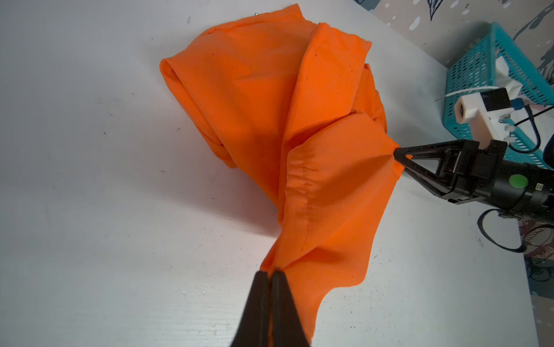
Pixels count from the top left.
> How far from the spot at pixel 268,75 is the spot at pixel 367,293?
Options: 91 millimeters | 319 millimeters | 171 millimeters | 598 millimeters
319 millimeters
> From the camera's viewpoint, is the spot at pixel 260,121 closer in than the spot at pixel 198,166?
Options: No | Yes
Yes
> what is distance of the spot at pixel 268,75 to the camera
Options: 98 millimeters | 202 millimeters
202 millimeters
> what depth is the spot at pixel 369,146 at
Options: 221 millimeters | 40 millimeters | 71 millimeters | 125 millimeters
221 millimeters
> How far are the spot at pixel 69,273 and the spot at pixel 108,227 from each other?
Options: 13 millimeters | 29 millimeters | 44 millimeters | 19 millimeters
44 millimeters
